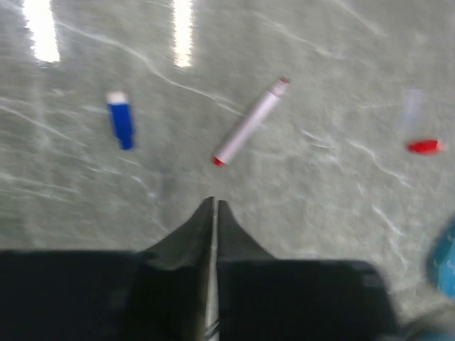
which direction does the blue pen at 119,106 need to be dragged to reach the white pen at 269,101, right or left?
A: left B: right
-> B
Along the gripper's pointing axis, does a displacement of 100 millimeters bring the fingertips beyond the plane level with the blue pen at 119,106?
A: No B: Yes
-> B
